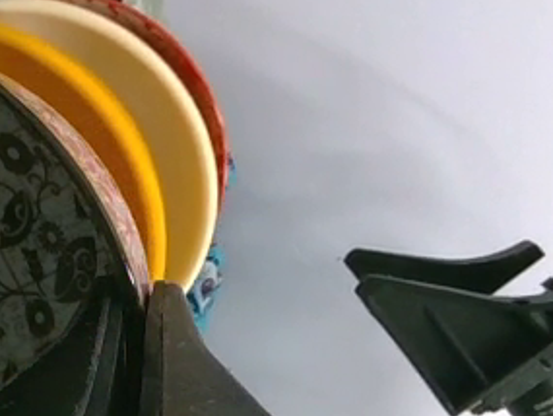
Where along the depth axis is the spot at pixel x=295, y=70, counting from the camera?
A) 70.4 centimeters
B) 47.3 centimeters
A
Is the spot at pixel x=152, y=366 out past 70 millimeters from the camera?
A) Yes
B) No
A
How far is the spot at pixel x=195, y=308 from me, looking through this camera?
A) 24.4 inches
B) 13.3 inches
A
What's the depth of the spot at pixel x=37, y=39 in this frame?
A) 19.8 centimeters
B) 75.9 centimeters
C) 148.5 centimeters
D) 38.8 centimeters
A
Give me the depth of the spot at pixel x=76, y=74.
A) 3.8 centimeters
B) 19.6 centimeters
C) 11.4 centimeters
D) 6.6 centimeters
B
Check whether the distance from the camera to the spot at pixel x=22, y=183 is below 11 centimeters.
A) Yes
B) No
B
